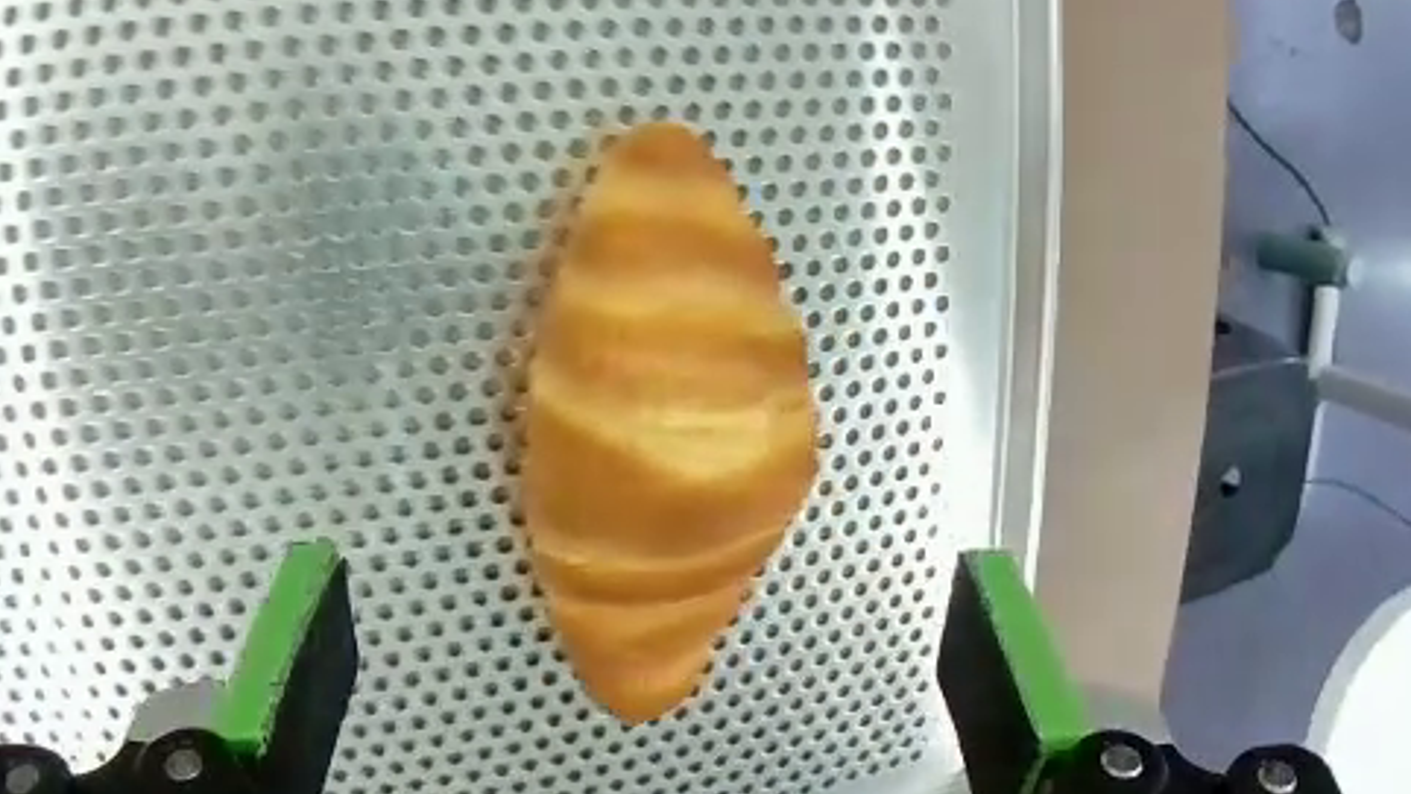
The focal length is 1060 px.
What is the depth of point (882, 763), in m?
0.316
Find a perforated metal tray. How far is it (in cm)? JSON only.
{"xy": [139, 171], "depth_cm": 22.0}
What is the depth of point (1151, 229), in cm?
30.8
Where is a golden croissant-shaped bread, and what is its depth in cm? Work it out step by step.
Location: (665, 464)
Edge pixels: (525, 423), (812, 423)
Size in pixels = 812 - 525 = 287 px
Real size ≈ 6.3 cm
Depth = focal length × real size / size in pixels = 1060 × 6.3 / 287 = 23.3 cm
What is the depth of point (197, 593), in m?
0.240
